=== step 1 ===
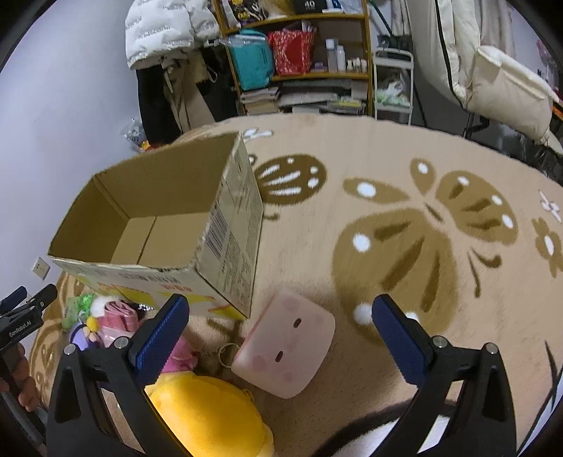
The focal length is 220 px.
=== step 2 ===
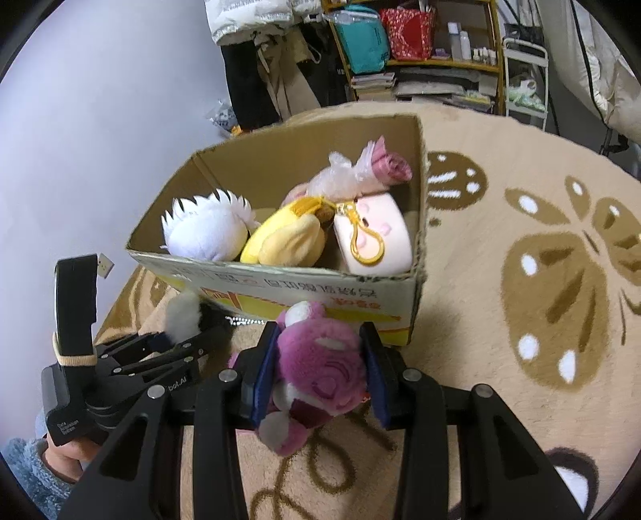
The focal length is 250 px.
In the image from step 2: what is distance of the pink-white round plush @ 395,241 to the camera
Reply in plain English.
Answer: Maybe 171 millimeters.
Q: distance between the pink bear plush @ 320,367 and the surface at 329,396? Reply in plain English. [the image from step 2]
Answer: Approximately 12 millimeters.
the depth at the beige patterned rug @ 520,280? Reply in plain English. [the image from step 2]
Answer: 164 millimeters or so.
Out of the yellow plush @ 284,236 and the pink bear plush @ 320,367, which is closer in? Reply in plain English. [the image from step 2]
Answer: Looks like the pink bear plush.
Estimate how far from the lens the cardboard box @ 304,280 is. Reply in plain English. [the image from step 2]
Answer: Looks like 109 millimeters.
